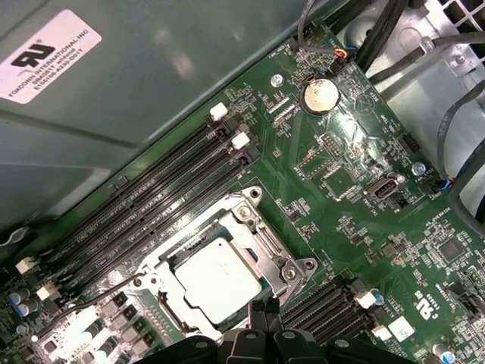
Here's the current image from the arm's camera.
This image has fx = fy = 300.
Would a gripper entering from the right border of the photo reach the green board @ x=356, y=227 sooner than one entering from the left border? Yes
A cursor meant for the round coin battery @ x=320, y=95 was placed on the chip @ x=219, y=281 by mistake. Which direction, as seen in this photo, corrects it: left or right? Right
